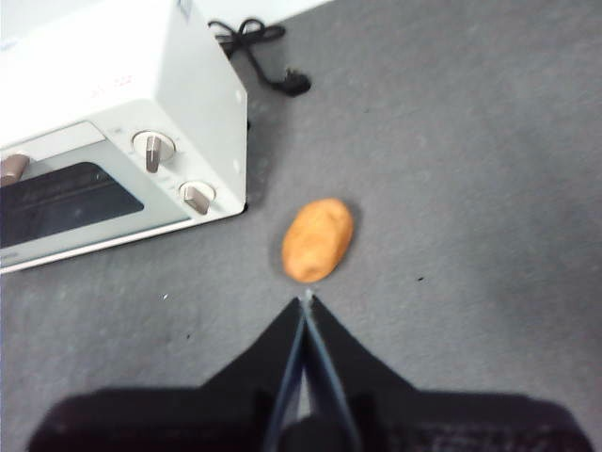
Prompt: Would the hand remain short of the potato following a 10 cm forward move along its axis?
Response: yes

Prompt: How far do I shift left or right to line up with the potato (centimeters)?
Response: I'd say 0.7 cm right.

